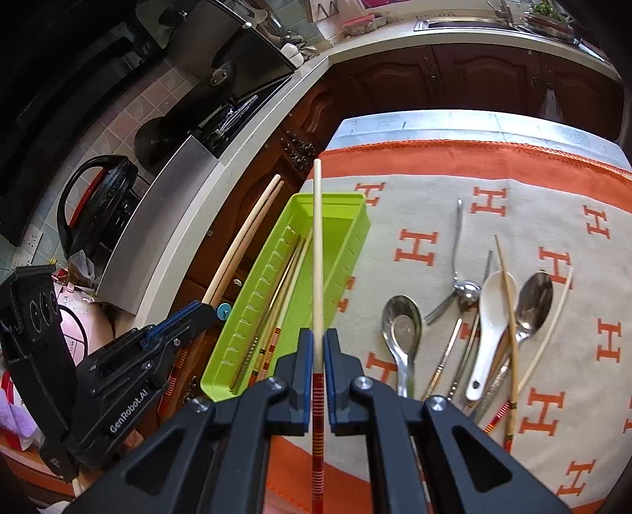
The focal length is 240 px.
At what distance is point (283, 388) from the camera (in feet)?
0.250

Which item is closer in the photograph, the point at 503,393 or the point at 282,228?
the point at 503,393

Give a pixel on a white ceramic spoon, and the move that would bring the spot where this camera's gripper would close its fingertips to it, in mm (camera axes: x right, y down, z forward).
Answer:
[491,316], offset (161, 5, 51)

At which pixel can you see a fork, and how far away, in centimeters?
(459,217), 24.7 centimeters

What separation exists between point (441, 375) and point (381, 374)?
0.197 feet

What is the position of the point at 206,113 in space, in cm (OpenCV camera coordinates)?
(-32.7, -47.1, 54.7)

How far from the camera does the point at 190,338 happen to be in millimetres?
145

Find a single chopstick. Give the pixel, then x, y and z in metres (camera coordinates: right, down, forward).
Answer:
[318,244], at (0.001, -0.017, 0.152)

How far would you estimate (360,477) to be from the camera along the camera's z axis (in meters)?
0.172

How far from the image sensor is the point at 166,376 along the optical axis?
11.0 cm

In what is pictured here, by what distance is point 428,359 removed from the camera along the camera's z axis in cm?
20.2

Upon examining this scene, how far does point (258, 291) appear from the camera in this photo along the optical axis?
0.315 metres

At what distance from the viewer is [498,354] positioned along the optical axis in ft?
0.540

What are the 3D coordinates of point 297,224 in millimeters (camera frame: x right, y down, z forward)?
(-29, -71, 350)

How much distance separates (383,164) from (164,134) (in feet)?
2.726

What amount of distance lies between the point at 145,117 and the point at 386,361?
1.072 m

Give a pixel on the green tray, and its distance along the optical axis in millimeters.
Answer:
(355, 224), 262 millimeters

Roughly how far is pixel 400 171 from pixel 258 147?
0.987 feet

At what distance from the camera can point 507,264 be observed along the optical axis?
0.197m

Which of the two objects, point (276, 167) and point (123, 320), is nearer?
point (123, 320)

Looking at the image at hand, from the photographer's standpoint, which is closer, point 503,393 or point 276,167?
point 503,393
